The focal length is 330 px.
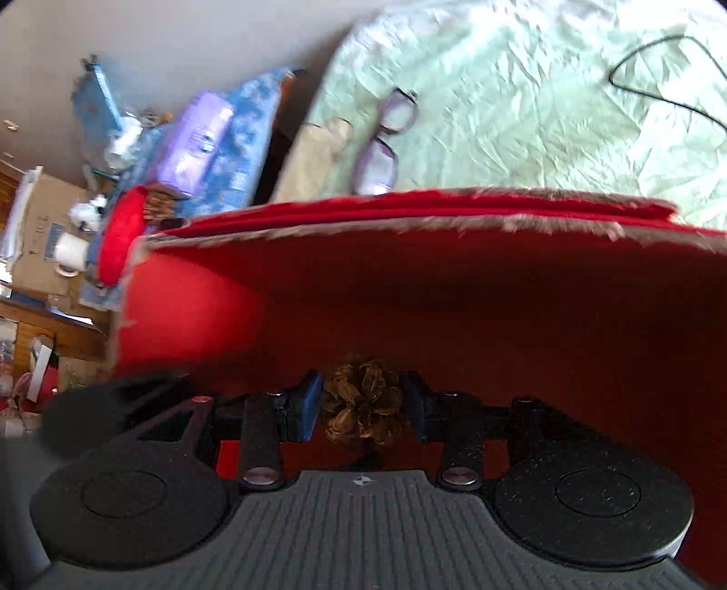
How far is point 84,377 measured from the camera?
1484mm

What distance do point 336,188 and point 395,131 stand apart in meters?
0.076

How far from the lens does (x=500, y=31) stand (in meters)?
0.268

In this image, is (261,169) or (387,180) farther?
(261,169)

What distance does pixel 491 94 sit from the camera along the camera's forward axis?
254mm

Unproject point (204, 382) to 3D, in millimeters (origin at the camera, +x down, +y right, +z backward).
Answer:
(67, -121, -230)

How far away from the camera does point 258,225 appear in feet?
0.441

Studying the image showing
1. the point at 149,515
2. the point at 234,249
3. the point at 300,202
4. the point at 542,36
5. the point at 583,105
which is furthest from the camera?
the point at 542,36

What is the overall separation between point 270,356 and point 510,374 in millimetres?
185

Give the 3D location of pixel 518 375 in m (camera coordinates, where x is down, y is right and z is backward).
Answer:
(0.050, 0.094, -0.188)

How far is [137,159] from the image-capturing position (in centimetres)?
65.6

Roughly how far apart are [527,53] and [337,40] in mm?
323

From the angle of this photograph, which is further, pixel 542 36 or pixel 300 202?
pixel 542 36

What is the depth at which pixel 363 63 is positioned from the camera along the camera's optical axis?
1.116 ft

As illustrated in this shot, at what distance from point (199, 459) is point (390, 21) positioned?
19.35 inches

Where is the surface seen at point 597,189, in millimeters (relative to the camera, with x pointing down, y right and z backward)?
(-75, 168, -195)

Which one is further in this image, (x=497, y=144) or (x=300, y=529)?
(x=497, y=144)

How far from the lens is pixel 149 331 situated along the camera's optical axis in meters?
0.186

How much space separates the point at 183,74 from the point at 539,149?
27.95 inches

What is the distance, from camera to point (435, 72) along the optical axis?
288mm

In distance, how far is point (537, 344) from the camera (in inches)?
7.38

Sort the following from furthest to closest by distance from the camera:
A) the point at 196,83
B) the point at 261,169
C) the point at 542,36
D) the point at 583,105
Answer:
1. the point at 196,83
2. the point at 261,169
3. the point at 542,36
4. the point at 583,105

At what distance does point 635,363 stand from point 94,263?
0.816 meters
